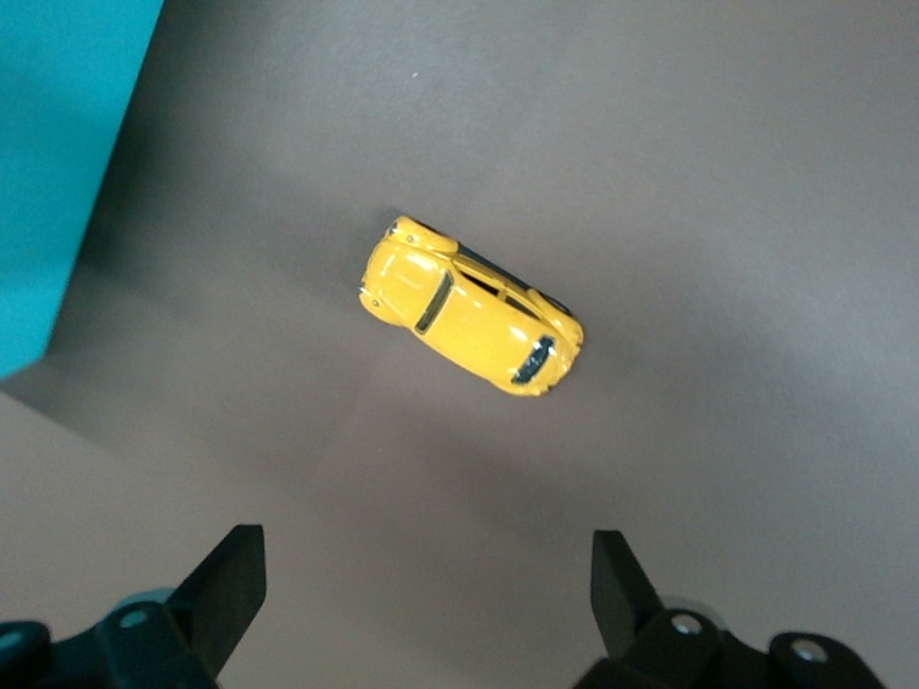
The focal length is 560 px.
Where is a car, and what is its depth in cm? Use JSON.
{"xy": [471, 305], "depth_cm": 23.6}
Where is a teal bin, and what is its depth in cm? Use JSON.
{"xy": [50, 160], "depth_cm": 22.8}
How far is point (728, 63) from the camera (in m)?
0.226
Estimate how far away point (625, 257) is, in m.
0.254
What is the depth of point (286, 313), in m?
0.279
